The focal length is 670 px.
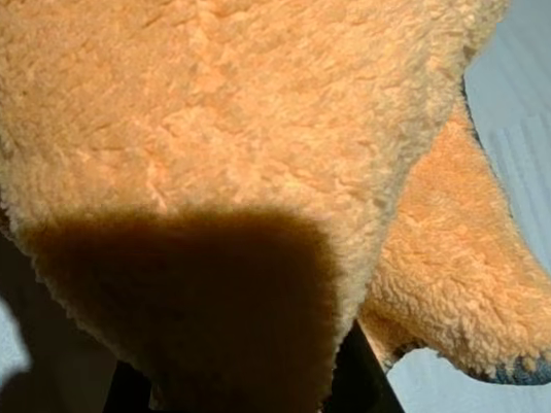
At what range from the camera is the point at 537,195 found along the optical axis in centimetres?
35.4

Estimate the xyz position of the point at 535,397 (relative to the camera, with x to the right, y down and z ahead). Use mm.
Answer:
(118, 89, 327)

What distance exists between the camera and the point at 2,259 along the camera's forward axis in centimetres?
27.2

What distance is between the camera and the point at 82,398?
0.879 feet

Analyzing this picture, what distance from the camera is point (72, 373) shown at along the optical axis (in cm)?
26.9

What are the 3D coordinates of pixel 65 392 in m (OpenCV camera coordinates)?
(-0.087, 0.078, 0.267)

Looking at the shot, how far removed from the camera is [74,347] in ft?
0.893

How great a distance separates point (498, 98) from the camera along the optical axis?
1.187 feet

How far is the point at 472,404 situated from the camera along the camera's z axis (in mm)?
318

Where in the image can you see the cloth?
(207, 64)

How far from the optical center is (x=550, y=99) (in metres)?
0.371
